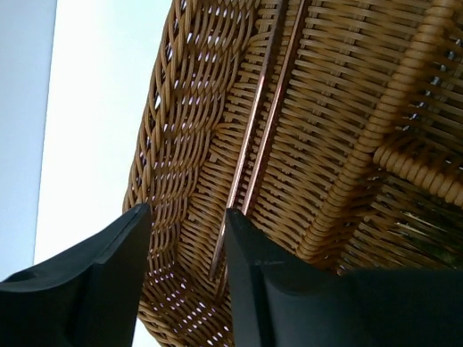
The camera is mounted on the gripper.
> Follow the gripper's pointing line: does it get within 5 cm of the wicker tray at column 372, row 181?
A: Yes
B: No
B
> How much does the wrist need to advance for the fingertips to be even with the wicker tray? Roughly is fine.
2 cm.
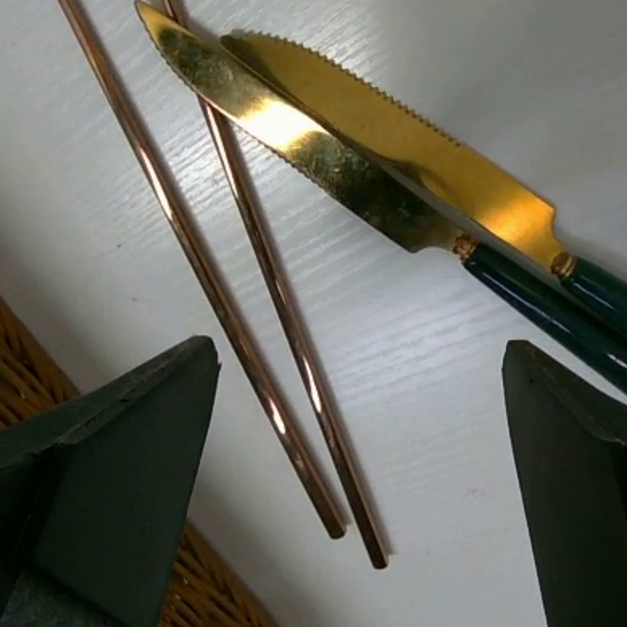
> Follow the gripper's pointing line: does it get within 3 cm of the gold knife at column 200, row 62?
A: Yes
B: No
B
> How much does the wrist need to advance for the fingertips to be even with the gold knife at column 200, row 62?
A: 7 cm
B: 14 cm
C: 4 cm
D: 2 cm
A
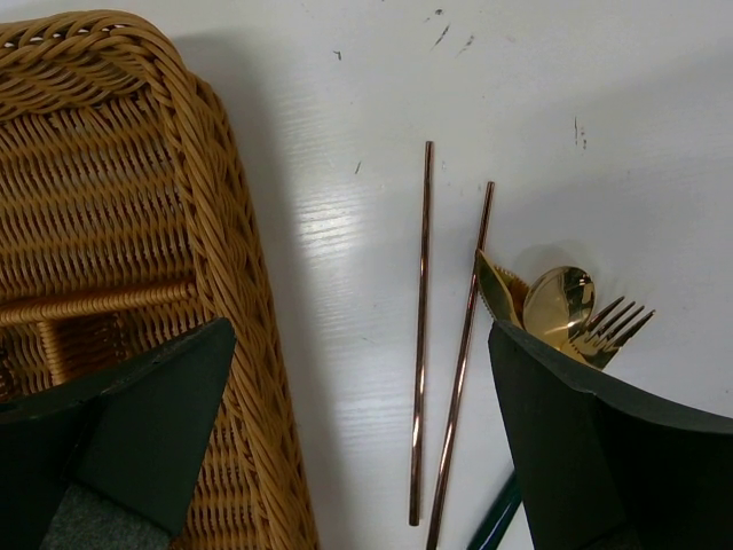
> How much does the wrist need to advance for the fingertips to be even with the spoon at column 561, row 300?
A: 5 cm
B: 2 cm
A
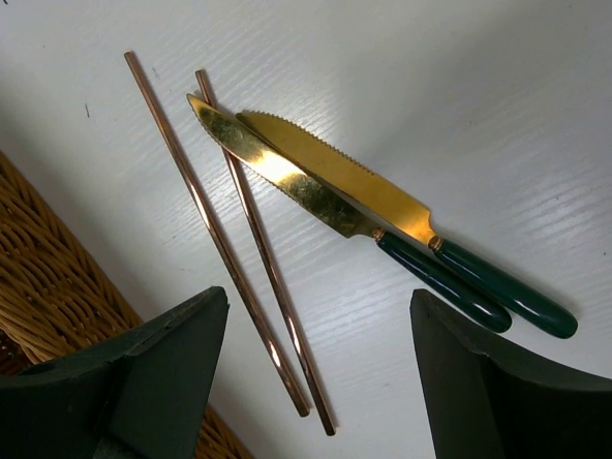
> How much does the wrist need to advance for the fingertips to be even with the chopstick at column 267, row 335?
A: 3 cm
B: 2 cm
C: 12 cm
D: 6 cm
A
